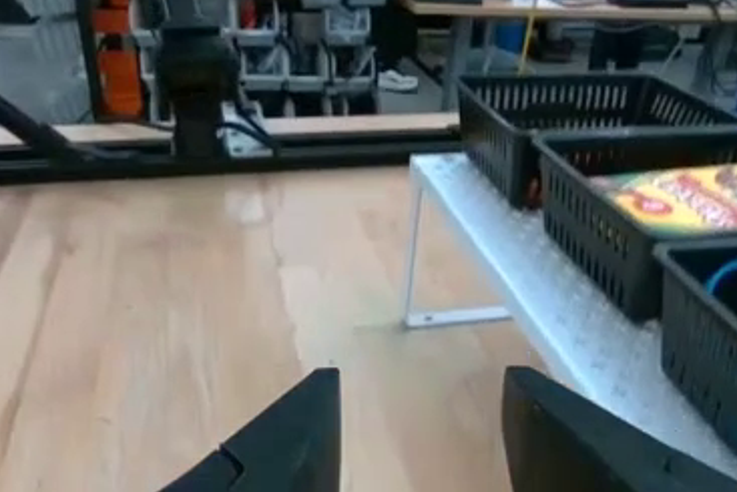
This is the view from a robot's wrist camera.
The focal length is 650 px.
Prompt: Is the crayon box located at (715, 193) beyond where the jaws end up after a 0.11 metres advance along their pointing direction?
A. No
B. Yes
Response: B. Yes

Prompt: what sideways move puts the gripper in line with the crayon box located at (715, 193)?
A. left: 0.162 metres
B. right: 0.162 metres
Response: B. right: 0.162 metres

